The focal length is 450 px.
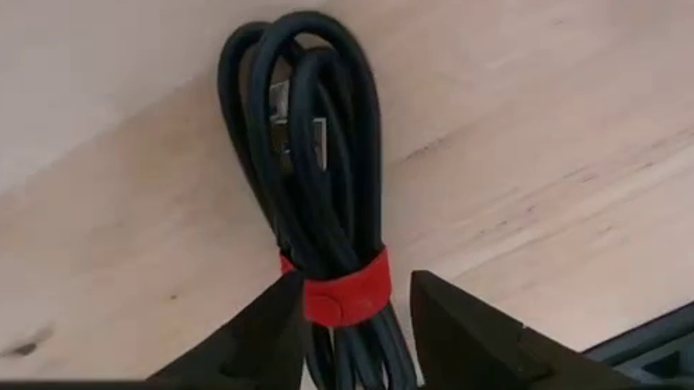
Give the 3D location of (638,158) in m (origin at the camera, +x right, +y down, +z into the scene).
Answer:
(0.091, -0.011, 0.148)

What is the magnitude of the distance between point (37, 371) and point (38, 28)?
0.11 m

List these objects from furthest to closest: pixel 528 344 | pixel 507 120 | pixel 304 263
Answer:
1. pixel 507 120
2. pixel 304 263
3. pixel 528 344

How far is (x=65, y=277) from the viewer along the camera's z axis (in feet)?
0.44

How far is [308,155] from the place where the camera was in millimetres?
104

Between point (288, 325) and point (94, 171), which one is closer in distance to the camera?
point (288, 325)

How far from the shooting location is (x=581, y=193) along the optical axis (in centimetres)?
15.0

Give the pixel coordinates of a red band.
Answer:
(346, 297)

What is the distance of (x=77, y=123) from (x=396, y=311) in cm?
11.4

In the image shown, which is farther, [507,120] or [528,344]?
[507,120]

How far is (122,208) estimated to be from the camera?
12.8cm

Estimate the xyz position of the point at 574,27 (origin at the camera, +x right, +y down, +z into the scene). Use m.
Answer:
(0.061, -0.045, 0.128)

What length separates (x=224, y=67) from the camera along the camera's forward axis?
0.11 metres

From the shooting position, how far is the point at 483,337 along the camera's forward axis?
2.84 inches

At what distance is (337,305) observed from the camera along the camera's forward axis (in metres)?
0.12

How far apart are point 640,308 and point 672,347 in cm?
2.2

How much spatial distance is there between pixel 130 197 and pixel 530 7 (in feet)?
0.40

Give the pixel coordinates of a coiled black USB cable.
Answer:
(321, 183)

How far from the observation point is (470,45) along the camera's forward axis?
12.5cm
